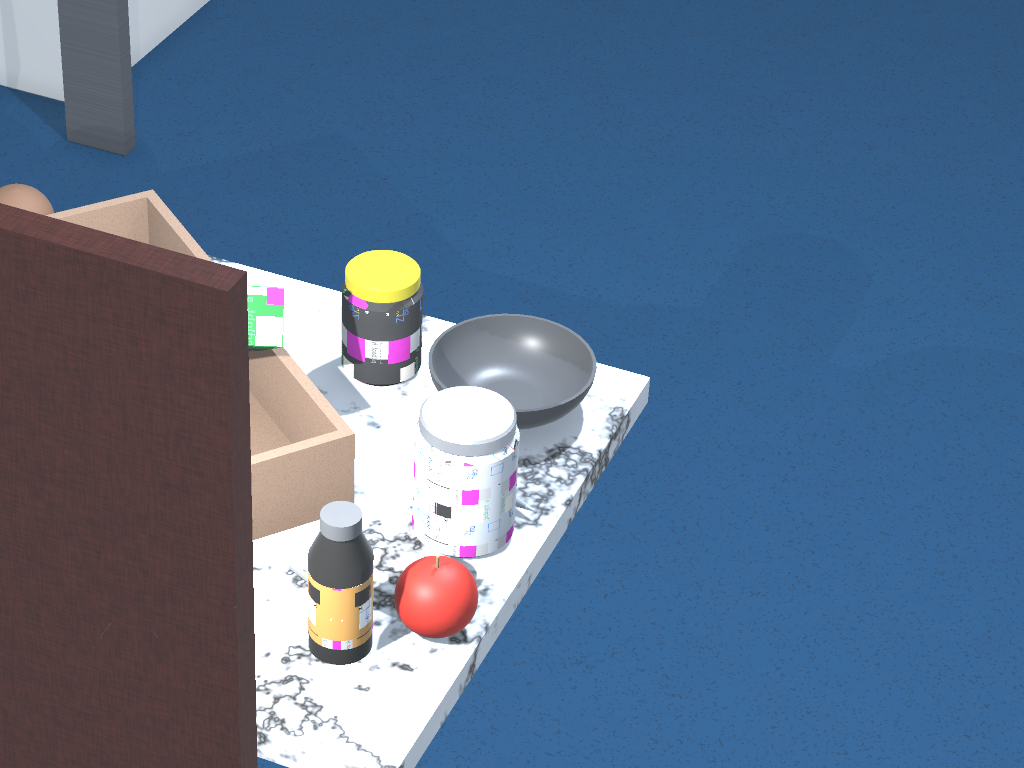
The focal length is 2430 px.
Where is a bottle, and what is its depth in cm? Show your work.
Pixel: (340, 587)
Edges: (308, 583), (373, 583)
Size in the image = 373 - 308 = 65 px
Actual size: about 4.7 cm
Distance from the camera = focal length * actual size / size in the image = 2430 * 4.7 / 65 = 175.7 cm
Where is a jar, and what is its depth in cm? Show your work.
Pixel: (465, 472)
Edges: (463, 557), (468, 386)
Size in the image = sqrt((468 - 463)^2 + (557 - 386)^2) = 171 px
Actual size: about 13.2 cm
Distance from the camera = focal length * actual size / size in the image = 2430 * 13.2 / 171 = 187.6 cm
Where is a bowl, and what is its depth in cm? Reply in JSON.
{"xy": [517, 364], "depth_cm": 208.1}
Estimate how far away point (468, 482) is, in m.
1.832
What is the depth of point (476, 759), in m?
2.860
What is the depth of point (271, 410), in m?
2.007
